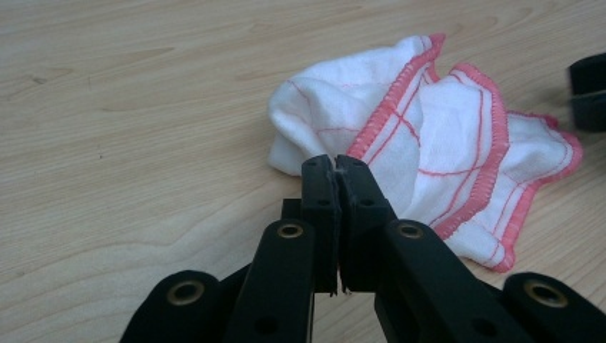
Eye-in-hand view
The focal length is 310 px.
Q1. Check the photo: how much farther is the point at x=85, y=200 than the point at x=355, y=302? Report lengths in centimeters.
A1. The camera's distance to the point at x=85, y=200 is greater than its distance to the point at x=355, y=302 by 2.2 centimeters.

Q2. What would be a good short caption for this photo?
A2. A black gripper reaches toward a rumpled white cloth with pink trim.

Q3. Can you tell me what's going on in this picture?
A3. A black robotic gripper with its jaws together is positioned in front of a crumpled white cloth with pinkish-red edging on a light wood-grain surface.

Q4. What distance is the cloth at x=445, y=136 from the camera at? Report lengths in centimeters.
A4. As far as I can tell, the cloth at x=445, y=136 is 15.8 centimeters from the camera.

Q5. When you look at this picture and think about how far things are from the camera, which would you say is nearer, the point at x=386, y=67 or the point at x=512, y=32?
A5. In this photo, of the point at x=386, y=67 and the point at x=512, y=32, the one closer to the camera is the point at x=386, y=67.

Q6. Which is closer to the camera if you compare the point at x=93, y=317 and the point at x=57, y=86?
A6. From the camera's viewpoint, the closer of the point at x=93, y=317 and the point at x=57, y=86 is the point at x=93, y=317.

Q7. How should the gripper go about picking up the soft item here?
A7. Open the jaws, pinch a raised fold of the fabric, and lift it gently.

